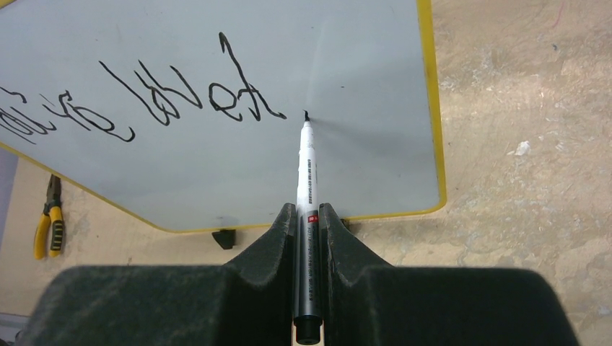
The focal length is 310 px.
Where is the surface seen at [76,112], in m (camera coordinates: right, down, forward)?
(-0.166, -0.046, 0.218)

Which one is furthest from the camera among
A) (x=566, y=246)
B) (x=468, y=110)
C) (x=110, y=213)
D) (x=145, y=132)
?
(x=110, y=213)

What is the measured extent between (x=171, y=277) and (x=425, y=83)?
167mm

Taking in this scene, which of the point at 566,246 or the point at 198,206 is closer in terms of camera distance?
the point at 566,246

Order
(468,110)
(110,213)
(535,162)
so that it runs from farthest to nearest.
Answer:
1. (110,213)
2. (468,110)
3. (535,162)

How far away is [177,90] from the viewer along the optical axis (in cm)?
19.2

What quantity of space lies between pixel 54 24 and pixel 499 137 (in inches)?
13.88

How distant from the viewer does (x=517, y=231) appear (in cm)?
28.5

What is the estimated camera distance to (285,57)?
165 millimetres

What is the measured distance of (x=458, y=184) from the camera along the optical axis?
313mm

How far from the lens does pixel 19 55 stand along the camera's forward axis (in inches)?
7.06

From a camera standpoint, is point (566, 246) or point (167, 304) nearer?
point (167, 304)

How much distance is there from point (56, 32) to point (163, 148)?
10.0cm

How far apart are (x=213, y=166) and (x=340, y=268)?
209 millimetres

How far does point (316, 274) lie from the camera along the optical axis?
0.354 feet

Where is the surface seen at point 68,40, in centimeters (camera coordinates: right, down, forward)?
(-13.2, -7.4, 16.7)

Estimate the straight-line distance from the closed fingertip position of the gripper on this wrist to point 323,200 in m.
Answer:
0.15

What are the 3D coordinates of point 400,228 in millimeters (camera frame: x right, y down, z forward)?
(92, 53, 324)

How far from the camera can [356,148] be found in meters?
0.22

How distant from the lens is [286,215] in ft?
0.43

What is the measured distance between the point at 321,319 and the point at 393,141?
14.5 centimetres

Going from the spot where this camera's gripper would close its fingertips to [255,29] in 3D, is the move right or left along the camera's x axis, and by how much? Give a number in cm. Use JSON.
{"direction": "left", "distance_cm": 2.6}

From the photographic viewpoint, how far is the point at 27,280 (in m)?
0.53

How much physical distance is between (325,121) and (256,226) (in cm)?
20.4

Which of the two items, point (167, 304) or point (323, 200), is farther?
point (323, 200)

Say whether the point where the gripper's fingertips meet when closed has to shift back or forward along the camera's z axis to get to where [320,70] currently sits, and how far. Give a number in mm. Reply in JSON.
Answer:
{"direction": "forward", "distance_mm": 21}

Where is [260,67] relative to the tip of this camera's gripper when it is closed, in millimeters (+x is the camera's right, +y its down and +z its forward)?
(-26, -87, 24)
